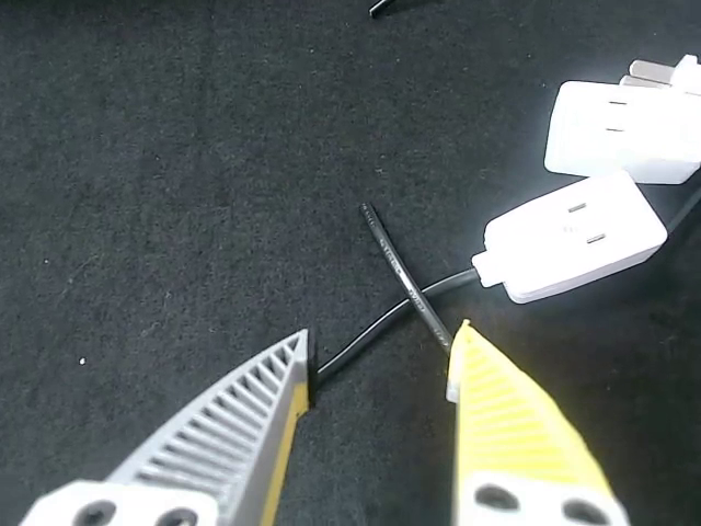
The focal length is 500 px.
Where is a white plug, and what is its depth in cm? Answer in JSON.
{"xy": [593, 229], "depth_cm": 15.8}
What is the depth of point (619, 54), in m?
0.21
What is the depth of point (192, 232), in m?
0.20
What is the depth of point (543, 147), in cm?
19.4
